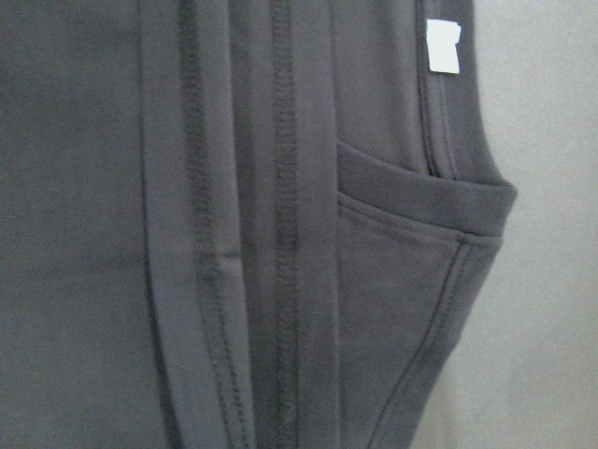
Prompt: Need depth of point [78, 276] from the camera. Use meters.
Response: 0.144 m

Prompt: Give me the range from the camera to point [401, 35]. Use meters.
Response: 0.162 m

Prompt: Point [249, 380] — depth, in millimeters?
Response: 151 mm

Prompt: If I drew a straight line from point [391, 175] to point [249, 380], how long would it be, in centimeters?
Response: 8.9 cm

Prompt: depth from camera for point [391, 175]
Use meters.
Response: 0.159 m

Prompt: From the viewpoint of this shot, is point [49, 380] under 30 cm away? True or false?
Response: true

